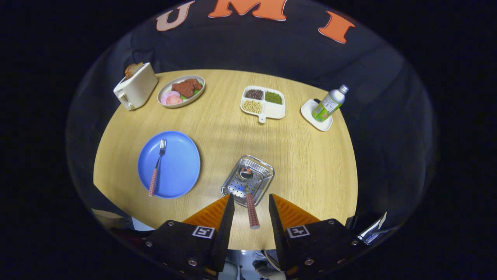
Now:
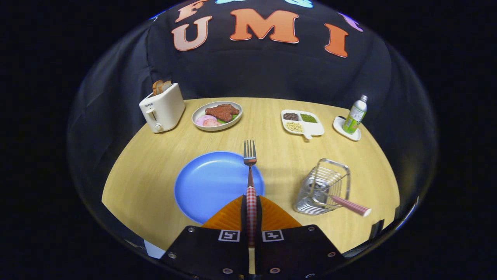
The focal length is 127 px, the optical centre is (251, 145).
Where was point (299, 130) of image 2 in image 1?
[256, 110]
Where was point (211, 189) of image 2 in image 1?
[163, 165]
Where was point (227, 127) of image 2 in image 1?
[186, 104]
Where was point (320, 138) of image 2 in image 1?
[278, 121]
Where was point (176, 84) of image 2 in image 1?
[148, 64]
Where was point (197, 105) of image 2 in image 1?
[169, 79]
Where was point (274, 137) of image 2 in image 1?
[227, 116]
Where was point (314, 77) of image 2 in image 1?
[298, 55]
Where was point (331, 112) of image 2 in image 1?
[306, 93]
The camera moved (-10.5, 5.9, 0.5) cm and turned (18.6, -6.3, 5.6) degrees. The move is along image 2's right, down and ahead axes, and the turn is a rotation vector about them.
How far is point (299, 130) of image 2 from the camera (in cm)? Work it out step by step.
Match in image 1: (256, 110)
Lens distortion: too large to triangulate
Depth ≈ 39.6 cm
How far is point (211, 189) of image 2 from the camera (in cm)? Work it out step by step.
Match in image 1: (163, 165)
Lens distortion: too large to triangulate
Depth ≈ 25.9 cm
